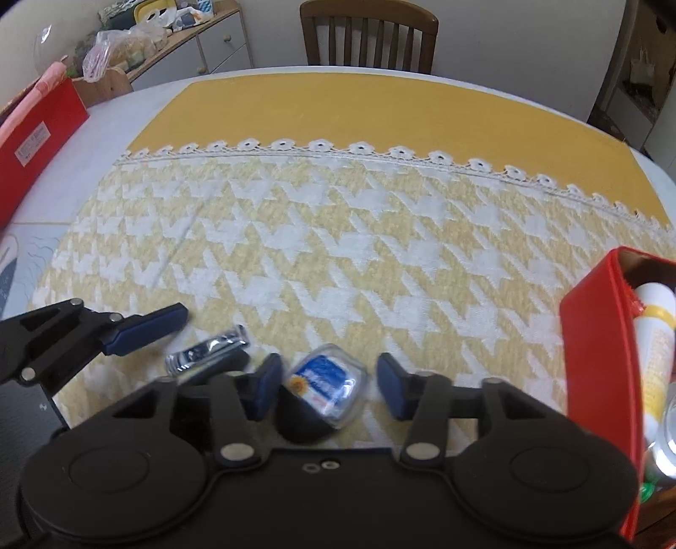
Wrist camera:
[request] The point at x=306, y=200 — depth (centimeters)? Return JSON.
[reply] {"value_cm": 22.8}
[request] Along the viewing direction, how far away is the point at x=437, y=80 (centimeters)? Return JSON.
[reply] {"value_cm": 32.1}
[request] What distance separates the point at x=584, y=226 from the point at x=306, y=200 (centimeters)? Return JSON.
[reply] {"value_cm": 24.0}
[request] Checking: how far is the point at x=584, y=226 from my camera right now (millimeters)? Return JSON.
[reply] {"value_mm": 205}
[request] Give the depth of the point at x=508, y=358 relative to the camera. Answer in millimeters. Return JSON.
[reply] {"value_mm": 163}
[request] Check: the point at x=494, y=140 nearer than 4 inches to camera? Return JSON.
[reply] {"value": false}
